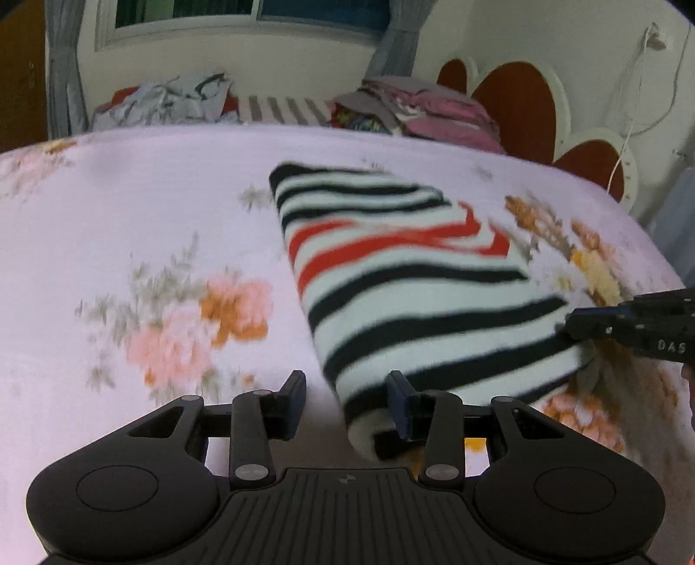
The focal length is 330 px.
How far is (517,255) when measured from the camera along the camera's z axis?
290 millimetres

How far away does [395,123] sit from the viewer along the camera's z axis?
99.1 cm

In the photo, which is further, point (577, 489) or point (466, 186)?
point (466, 186)

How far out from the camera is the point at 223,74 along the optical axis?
1106 mm

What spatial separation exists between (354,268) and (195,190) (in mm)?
221

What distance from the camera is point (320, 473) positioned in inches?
2.46

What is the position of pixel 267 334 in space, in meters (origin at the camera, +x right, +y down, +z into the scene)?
(-0.057, 0.023, 0.225)

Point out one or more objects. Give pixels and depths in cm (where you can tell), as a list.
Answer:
- small garment (403, 278): 21.8 cm
- pink floral bedsheet (143, 243): 25.3 cm
- window (243, 17)

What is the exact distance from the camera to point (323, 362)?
7.85 inches

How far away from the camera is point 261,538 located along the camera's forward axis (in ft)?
0.139

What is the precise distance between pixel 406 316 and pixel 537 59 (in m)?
1.558

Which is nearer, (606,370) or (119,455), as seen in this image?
(119,455)

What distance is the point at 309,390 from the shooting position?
8.07 inches

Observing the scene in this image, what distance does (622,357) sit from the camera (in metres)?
0.298

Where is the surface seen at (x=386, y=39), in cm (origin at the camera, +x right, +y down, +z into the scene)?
(22.1, -150.0, 140.9)

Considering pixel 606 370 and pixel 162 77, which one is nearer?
pixel 606 370

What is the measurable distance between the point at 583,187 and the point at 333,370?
2.903 ft

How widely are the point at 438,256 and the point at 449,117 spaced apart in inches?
39.44
